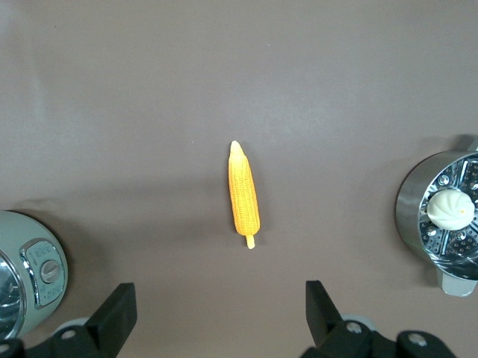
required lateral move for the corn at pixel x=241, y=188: right
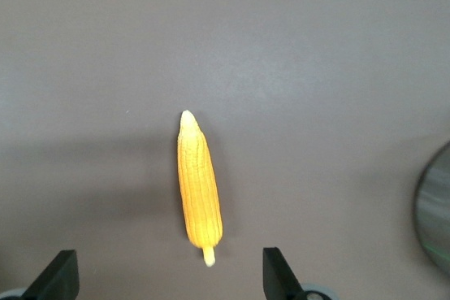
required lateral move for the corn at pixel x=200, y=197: right
